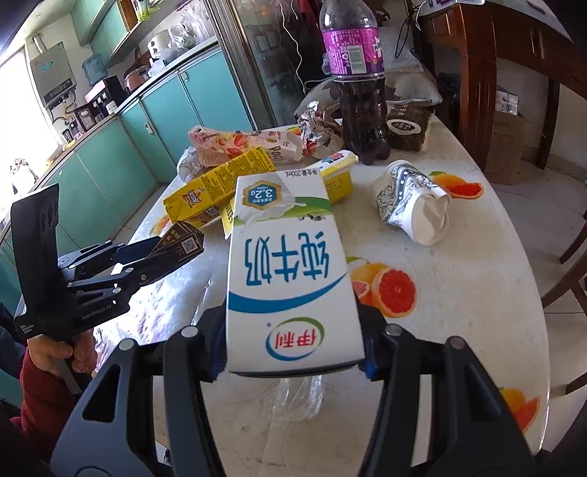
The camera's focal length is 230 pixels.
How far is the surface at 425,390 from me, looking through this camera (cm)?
10.0
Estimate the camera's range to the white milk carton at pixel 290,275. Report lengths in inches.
3.6
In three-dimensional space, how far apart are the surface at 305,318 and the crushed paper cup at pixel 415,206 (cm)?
12.4
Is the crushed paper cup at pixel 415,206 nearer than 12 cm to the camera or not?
No.
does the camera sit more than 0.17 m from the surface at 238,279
No.
